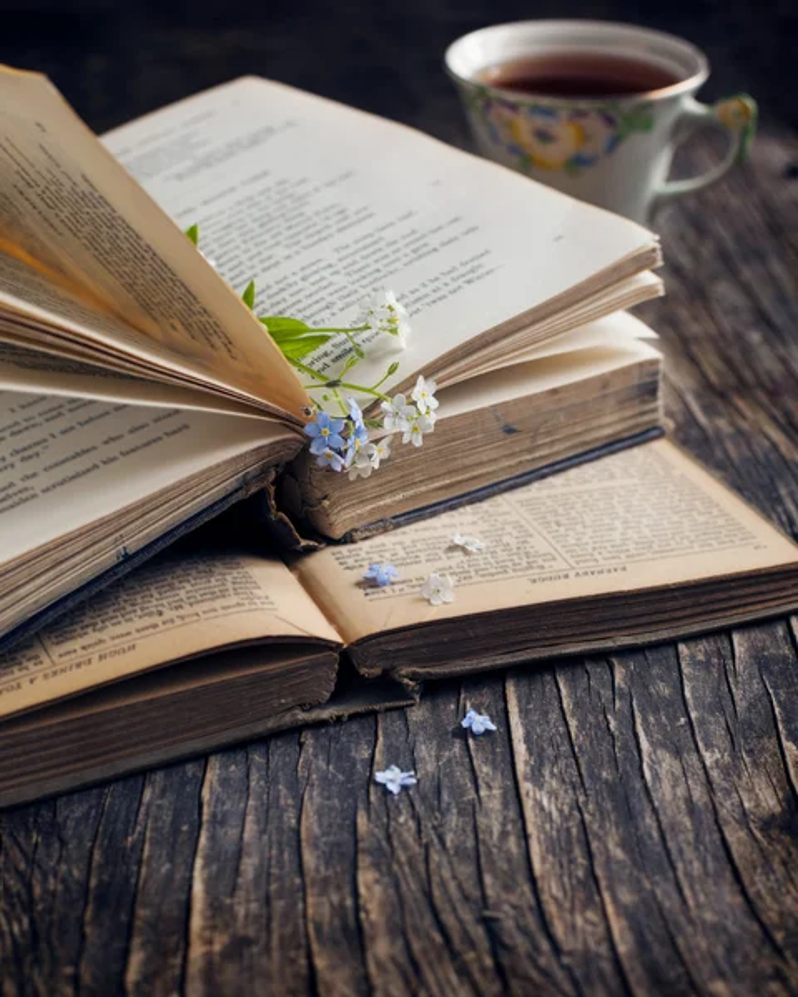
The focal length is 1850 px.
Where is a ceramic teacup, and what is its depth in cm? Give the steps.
Location: (596, 127)
Edge pixels: (449, 73), (745, 150)
Size in the image = √((745 - 449)² + (150 - 73)²) = 306 px
True size ≈ 9.8 cm
Depth = focal length × true size / size in the image = 1850 × 9.8 / 306 = 59.2 cm
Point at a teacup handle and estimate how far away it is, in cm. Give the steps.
Location: (724, 120)
Edge pixels: (652, 215), (747, 95)
Size in the image = √((747 - 652)² + (215 - 95)²) = 153 px
True size ≈ 4.9 cm
Depth = focal length × true size / size in the image = 1850 × 4.9 / 153 = 59.2 cm
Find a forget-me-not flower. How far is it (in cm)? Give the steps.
Location: (386, 316)
Edge pixels: (364, 299), (408, 334)
Size in the image = √((408 - 364)² + (334 - 299)²) = 56 px
True size ≈ 1.4 cm
Depth = focal length × true size / size in the image = 1850 × 1.4 / 56 = 46.2 cm
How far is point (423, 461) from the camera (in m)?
0.470
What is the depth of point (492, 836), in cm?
41.2
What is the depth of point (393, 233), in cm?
50.6
